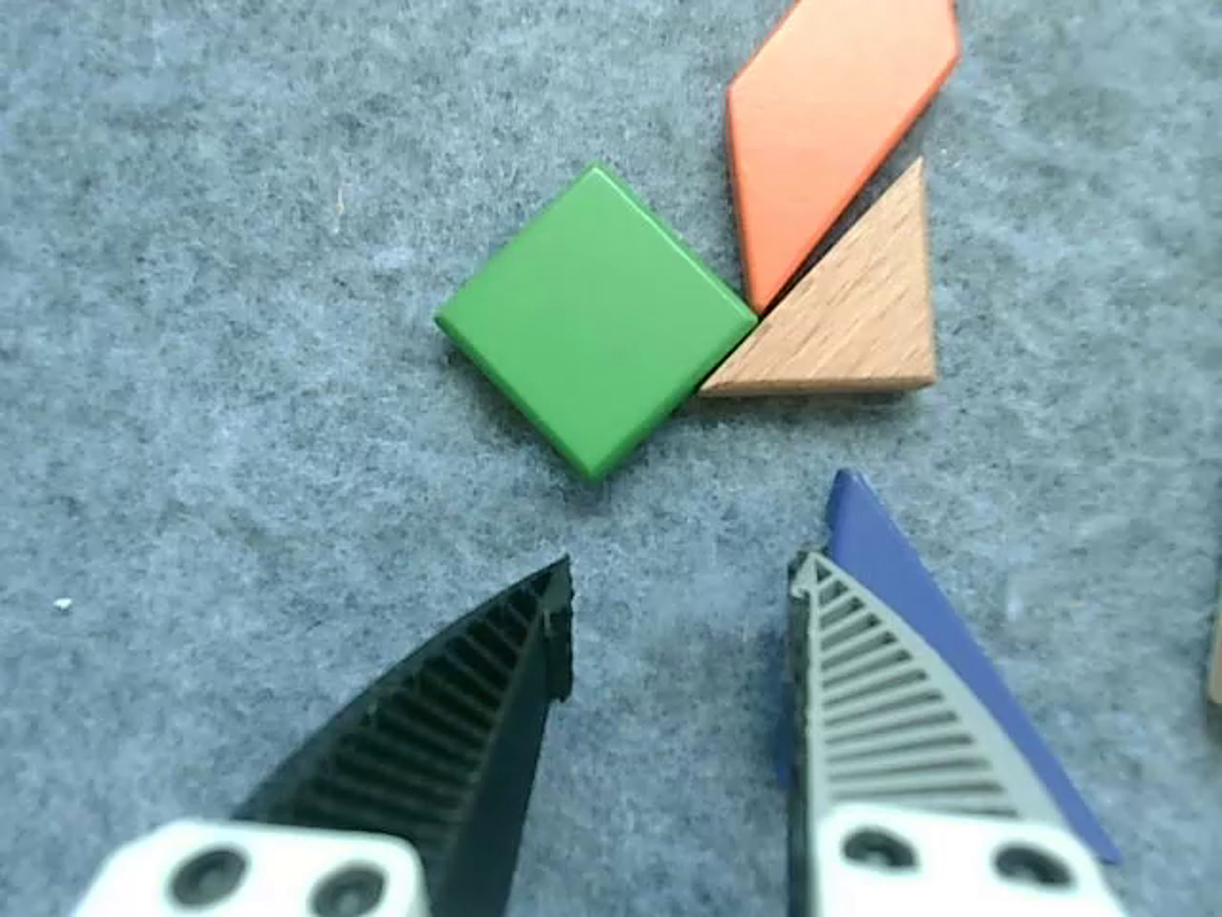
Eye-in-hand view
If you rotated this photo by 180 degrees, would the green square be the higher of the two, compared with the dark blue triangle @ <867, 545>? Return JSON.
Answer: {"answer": "no"}
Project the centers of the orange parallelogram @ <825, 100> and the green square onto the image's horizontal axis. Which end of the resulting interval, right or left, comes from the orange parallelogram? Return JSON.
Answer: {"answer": "right"}
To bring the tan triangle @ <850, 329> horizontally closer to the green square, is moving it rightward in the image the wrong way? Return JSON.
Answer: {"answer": "yes"}
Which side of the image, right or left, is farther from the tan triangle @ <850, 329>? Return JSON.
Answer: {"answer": "left"}
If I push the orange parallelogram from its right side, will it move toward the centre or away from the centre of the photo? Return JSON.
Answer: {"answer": "toward the centre"}
